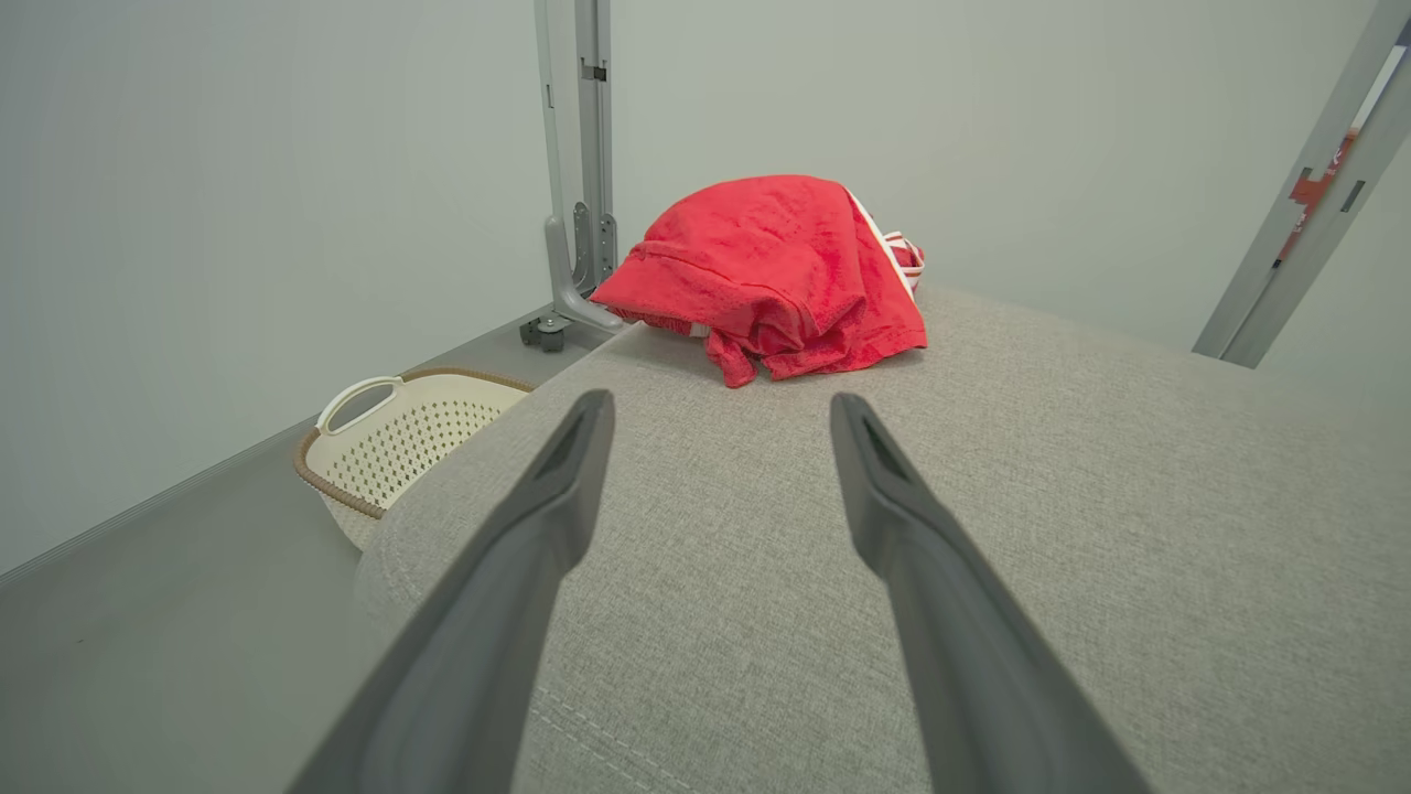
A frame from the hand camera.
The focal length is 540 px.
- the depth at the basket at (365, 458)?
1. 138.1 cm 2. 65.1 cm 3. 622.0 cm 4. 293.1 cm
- 2. 65.1 cm
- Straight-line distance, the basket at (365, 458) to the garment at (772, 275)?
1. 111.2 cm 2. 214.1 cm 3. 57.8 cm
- 3. 57.8 cm
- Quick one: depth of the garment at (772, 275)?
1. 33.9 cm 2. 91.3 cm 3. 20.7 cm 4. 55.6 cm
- 1. 33.9 cm
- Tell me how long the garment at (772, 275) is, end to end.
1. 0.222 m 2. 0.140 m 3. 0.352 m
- 1. 0.222 m
